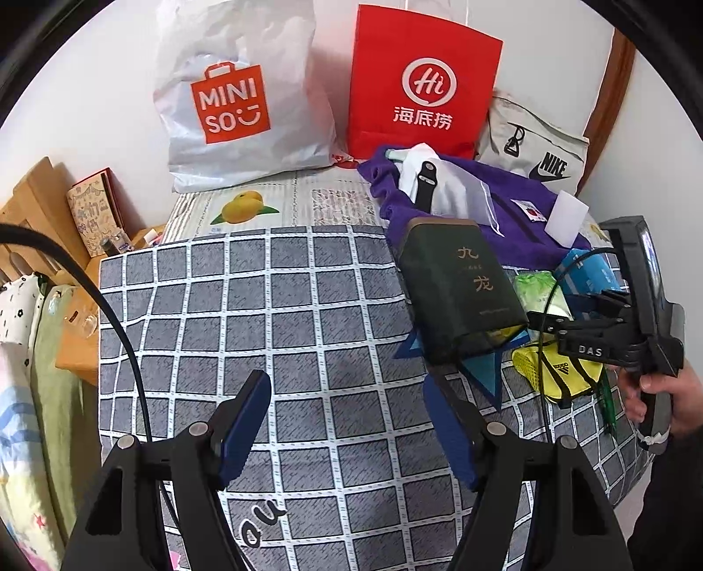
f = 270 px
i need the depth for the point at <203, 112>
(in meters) 0.22m
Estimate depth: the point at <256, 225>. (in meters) 0.30m
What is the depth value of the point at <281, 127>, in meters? 0.27m
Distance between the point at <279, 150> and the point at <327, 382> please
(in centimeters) 28cm
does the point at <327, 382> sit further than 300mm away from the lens no
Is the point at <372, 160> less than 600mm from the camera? yes
